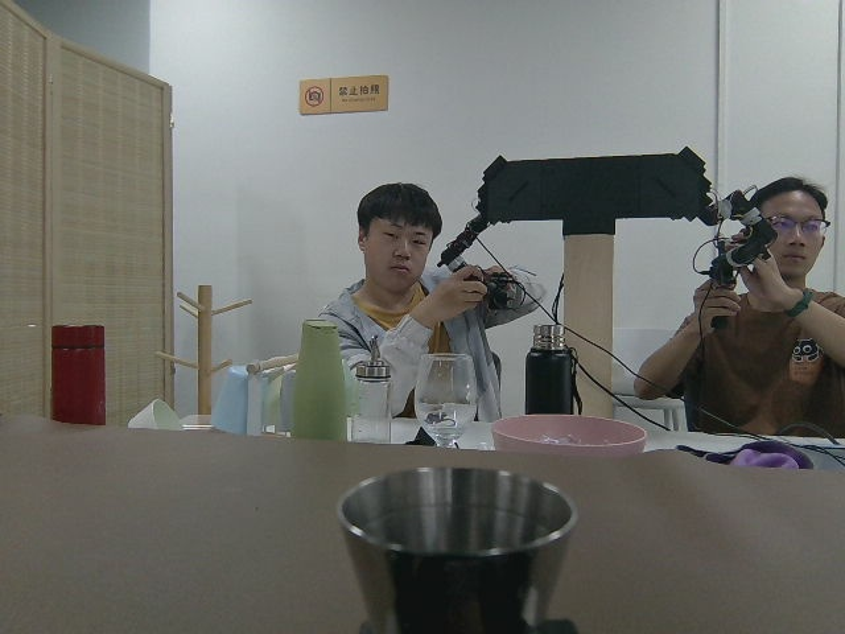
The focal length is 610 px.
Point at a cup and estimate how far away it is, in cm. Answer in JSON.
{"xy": [458, 535], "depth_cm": 23.2}
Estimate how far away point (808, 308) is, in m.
1.341
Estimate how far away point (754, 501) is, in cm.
48.6
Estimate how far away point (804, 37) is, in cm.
228.8
